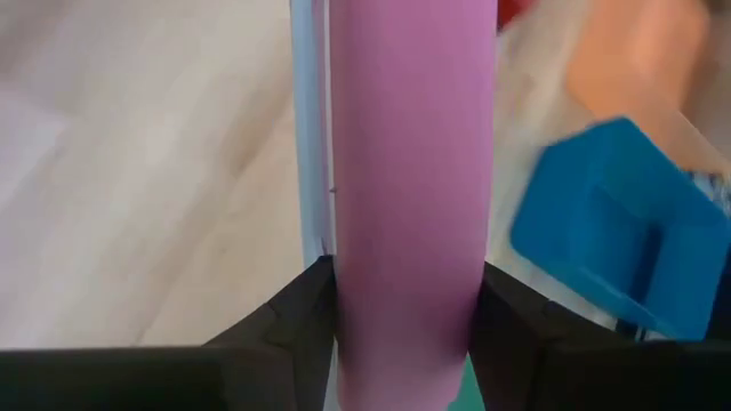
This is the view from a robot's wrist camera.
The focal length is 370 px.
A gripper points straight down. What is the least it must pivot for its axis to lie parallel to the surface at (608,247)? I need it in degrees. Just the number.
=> 86
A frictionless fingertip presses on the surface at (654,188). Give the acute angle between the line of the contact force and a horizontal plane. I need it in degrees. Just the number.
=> 8
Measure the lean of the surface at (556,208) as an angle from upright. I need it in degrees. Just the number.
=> 5
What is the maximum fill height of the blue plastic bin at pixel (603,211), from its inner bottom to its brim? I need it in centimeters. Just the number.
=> 6.3
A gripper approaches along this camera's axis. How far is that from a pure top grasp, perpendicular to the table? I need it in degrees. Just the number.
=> 23
